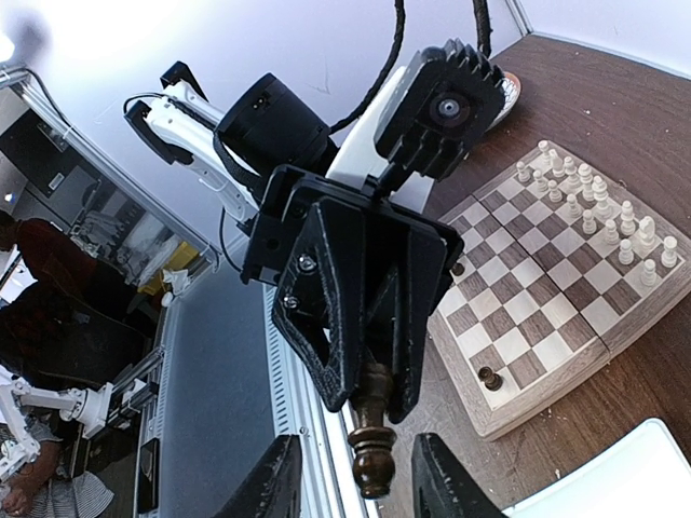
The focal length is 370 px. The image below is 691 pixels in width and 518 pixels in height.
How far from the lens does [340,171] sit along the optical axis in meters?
0.175

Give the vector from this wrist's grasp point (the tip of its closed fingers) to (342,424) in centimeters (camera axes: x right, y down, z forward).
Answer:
(-1.2, 15.5, 33.3)

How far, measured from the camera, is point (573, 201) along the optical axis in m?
0.347

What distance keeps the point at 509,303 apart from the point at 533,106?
39.6 centimetres

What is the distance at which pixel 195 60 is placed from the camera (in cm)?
65.9

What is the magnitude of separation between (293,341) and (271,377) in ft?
1.428

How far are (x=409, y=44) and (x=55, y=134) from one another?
89.4 centimetres

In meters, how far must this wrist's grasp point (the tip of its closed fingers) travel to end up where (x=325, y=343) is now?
0.056

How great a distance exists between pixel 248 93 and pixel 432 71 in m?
0.124

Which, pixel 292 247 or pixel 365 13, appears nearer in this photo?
pixel 292 247

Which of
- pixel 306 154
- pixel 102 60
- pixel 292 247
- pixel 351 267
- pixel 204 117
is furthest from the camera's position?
pixel 102 60

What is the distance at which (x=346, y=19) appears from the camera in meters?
0.680

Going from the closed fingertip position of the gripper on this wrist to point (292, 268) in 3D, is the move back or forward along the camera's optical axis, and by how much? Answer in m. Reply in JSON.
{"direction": "forward", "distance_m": 0.067}

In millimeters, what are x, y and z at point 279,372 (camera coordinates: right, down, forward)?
(-111, 180, 543)

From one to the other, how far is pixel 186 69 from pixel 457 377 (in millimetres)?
444

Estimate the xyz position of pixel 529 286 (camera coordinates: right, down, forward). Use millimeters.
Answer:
(188, 32, 354)

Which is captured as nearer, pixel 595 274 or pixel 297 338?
pixel 297 338

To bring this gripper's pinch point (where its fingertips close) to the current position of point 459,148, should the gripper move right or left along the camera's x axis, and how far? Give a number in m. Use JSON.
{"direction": "right", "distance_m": 0.042}

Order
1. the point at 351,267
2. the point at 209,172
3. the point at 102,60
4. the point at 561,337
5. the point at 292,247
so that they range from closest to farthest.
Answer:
the point at 351,267 < the point at 292,247 < the point at 561,337 < the point at 209,172 < the point at 102,60

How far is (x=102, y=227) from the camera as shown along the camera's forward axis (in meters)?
1.029

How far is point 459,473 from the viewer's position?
6.9 centimetres

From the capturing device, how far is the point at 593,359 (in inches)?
10.54

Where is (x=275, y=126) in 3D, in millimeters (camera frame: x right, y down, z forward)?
(-45, -78, 208)

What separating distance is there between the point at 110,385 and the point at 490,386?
3.405 feet

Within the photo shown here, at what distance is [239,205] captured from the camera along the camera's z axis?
591 mm

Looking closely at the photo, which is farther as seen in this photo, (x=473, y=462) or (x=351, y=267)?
(x=473, y=462)

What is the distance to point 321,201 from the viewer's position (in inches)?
5.86
